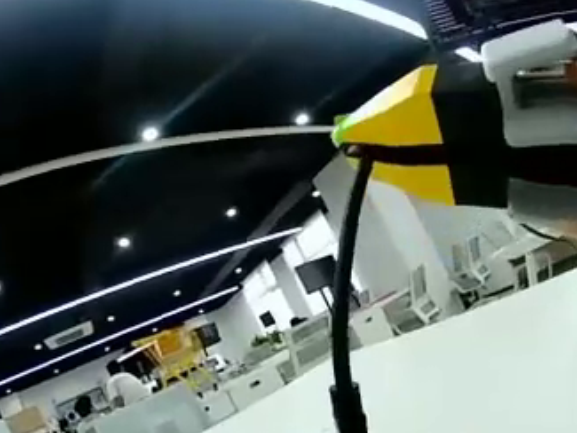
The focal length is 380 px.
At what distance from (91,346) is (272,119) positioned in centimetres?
427.3

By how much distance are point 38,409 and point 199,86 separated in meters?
2.80

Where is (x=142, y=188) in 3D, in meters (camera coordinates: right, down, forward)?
(-1.464, -0.322, 3.602)

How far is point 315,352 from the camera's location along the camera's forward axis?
2577mm

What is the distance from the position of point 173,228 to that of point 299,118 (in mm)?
2172

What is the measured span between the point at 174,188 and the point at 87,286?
2.08 meters

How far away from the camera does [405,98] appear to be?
0.12 meters

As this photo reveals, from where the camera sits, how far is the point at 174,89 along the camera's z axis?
2691 mm

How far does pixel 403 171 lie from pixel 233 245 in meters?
5.84

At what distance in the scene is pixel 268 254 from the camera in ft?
19.35

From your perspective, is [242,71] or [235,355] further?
[235,355]

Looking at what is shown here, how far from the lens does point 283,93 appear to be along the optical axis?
3.37 metres

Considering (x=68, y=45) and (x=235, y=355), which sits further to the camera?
(x=235, y=355)

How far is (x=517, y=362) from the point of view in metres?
0.33

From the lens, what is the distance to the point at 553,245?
1832mm

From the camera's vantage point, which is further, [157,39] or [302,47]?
[302,47]

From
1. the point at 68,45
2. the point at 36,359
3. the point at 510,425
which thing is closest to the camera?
the point at 510,425

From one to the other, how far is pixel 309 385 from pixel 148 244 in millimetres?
4211

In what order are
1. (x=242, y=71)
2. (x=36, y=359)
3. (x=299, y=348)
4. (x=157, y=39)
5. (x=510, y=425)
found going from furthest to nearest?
1. (x=36, y=359)
2. (x=242, y=71)
3. (x=299, y=348)
4. (x=157, y=39)
5. (x=510, y=425)

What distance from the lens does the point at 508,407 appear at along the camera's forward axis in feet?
0.84

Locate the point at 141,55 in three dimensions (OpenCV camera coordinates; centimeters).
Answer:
(-97.7, -112.1, 222.9)

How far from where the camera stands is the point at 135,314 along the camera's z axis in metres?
5.37

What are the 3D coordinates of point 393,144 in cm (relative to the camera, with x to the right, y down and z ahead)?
(3.8, -2.8, 13.5)
